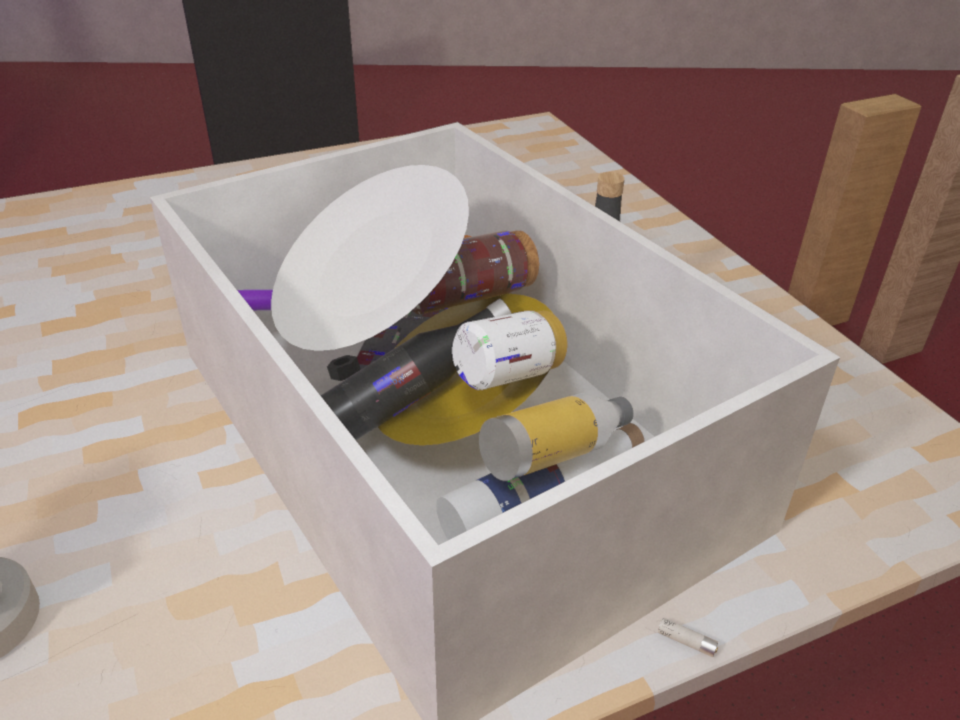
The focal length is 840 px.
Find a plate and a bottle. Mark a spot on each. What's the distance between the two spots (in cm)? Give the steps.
Plate: pixel (369, 257), depth ~ 91.5 cm
Bottle: pixel (399, 377), depth ~ 85.6 cm
Difference in the image plane ~ 13.5 cm
Depth difference = 91.5 - 85.6 = 5.9 cm
Straight-line distance = sqrt(difference in the image plane**2 + depth difference**2) = sqrt(13.5**2 + 5.9**2) = 14.7 cm
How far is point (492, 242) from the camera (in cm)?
92.8
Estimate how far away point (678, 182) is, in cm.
289.8
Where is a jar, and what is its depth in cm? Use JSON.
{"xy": [484, 270], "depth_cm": 91.2}
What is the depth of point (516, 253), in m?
0.933
